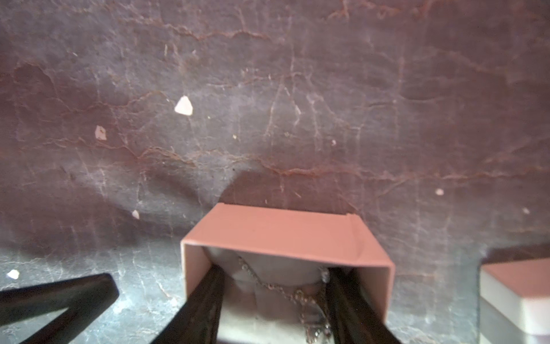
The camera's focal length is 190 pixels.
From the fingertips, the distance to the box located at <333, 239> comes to 4 centimetres.
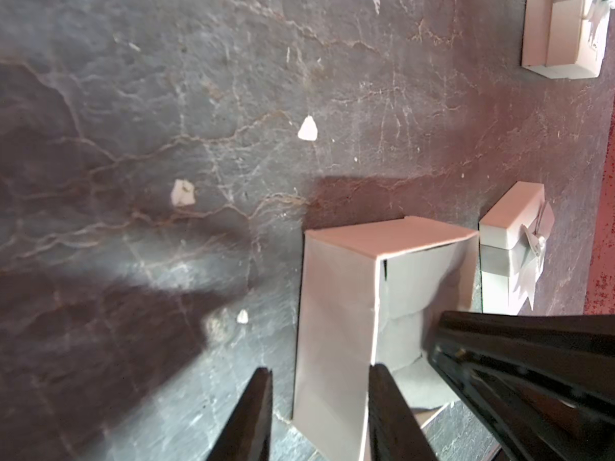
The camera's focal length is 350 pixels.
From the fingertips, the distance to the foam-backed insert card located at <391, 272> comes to 4 centimetres.
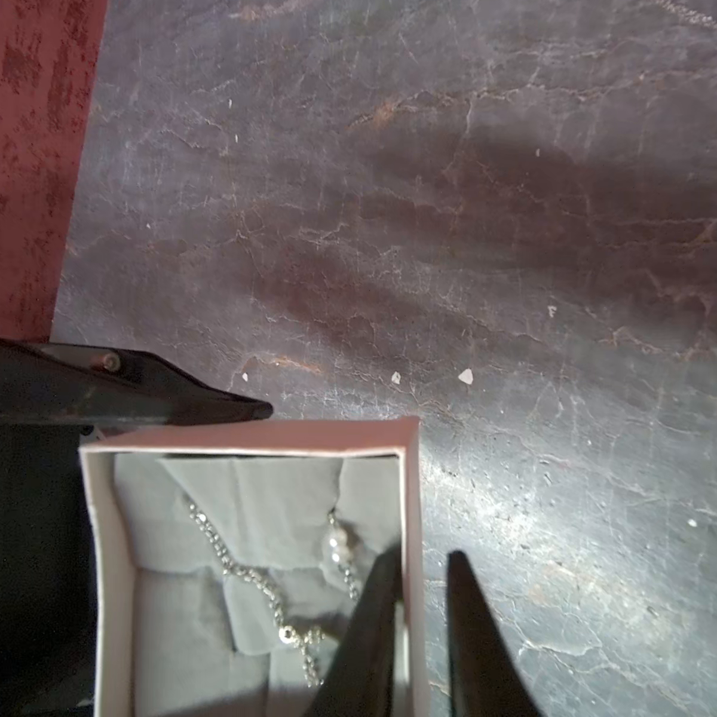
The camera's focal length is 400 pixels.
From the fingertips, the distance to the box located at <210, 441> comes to 6 centimetres.
